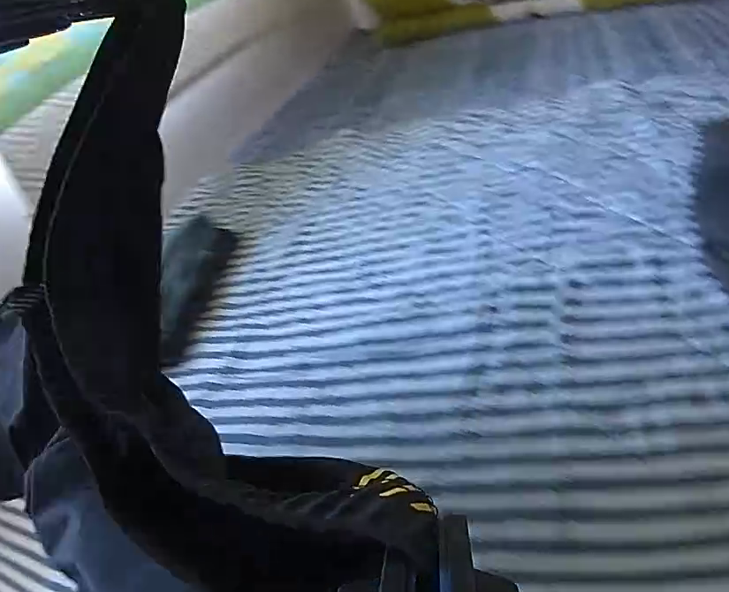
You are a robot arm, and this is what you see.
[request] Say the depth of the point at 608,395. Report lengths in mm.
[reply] 336 mm
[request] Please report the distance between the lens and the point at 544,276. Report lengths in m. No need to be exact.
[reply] 0.46 m
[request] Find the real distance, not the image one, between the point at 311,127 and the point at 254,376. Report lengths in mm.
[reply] 724 mm
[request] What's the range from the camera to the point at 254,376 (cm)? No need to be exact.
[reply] 53 cm
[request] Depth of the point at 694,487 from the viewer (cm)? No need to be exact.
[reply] 26 cm
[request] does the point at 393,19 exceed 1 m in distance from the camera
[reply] Yes
